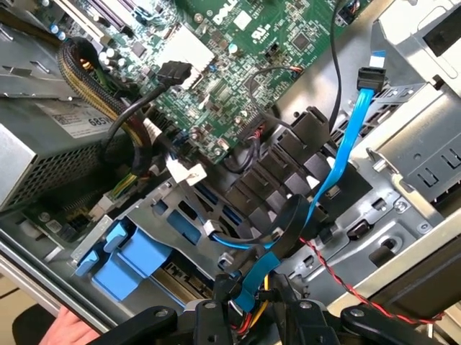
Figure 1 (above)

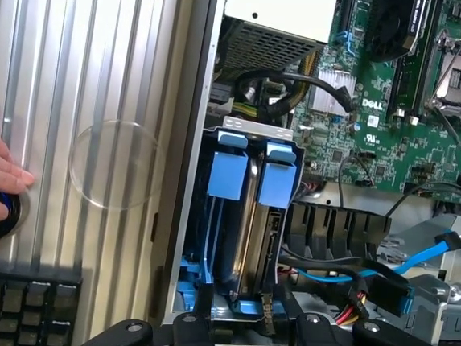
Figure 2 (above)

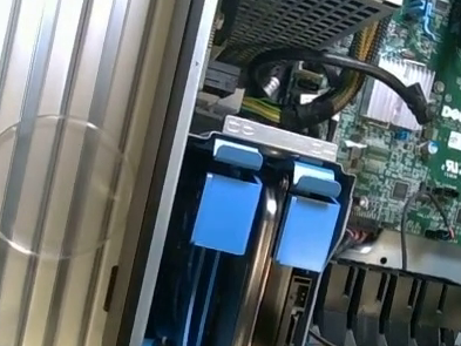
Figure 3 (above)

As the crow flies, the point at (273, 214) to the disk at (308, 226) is 1.4 cm.
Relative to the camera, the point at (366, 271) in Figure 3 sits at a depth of 24.6 cm.
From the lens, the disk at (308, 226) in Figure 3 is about 16.9 cm away.
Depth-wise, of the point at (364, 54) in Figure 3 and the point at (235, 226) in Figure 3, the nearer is the point at (235, 226) in Figure 3.
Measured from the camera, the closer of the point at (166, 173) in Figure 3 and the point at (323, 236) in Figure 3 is the point at (166, 173) in Figure 3.
